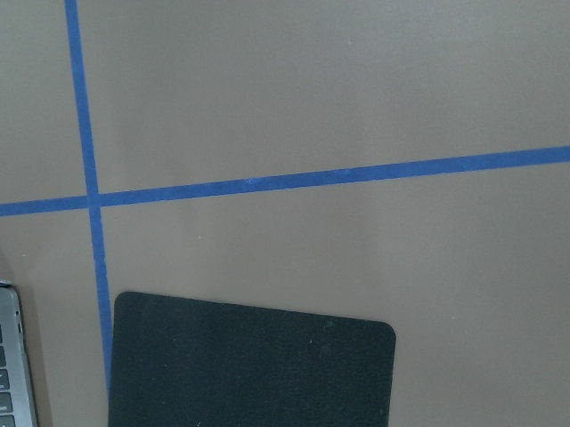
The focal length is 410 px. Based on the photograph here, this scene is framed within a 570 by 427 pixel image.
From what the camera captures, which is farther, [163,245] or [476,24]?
[163,245]

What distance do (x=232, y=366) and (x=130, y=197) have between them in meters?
0.147

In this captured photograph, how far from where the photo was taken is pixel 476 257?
27.1 cm

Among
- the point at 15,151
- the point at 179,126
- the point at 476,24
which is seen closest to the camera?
the point at 476,24

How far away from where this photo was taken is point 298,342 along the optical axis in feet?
0.959

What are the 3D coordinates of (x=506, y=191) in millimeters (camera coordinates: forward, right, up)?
(266, 143, 13)

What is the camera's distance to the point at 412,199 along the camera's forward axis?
27.6 cm

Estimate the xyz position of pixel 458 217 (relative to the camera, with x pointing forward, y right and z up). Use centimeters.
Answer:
(27.2, 11.4, -0.4)

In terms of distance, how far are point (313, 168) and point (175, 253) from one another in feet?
0.394

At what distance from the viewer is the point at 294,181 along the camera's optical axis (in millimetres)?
289

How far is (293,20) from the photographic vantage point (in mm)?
283

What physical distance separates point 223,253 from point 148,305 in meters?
0.072

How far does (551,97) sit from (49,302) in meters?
0.389

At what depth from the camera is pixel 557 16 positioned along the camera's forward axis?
10.05 inches

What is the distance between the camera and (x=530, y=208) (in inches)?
10.39

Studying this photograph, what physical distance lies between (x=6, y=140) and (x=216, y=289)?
207 mm

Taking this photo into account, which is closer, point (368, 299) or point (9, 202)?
point (368, 299)

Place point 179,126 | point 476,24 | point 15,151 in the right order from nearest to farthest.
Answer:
1. point 476,24
2. point 179,126
3. point 15,151

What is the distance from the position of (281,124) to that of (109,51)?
143mm

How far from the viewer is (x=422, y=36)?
0.269m

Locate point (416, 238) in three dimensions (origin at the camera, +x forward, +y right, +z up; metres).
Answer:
(0.277, 0.088, -0.018)

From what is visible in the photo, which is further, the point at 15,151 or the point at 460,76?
the point at 15,151

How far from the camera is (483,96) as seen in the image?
26.5cm
